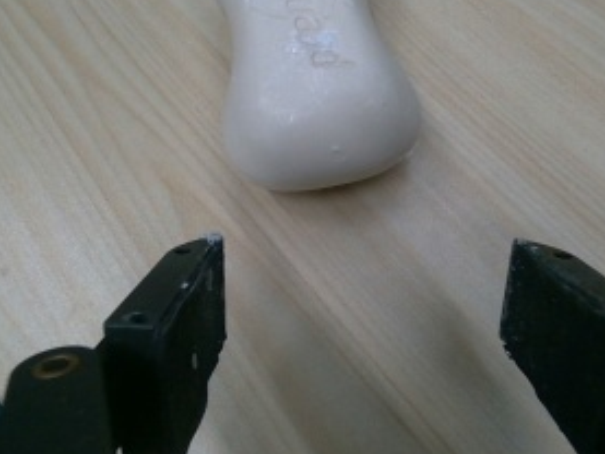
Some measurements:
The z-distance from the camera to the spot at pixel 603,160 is 132 mm.
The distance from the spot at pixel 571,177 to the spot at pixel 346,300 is 73 mm.
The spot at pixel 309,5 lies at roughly 120 mm from the camera.
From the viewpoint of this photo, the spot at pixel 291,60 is 115 mm away.
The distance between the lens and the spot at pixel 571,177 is 131 mm.
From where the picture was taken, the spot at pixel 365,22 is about 120 mm away.
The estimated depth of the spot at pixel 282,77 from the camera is 114 mm.
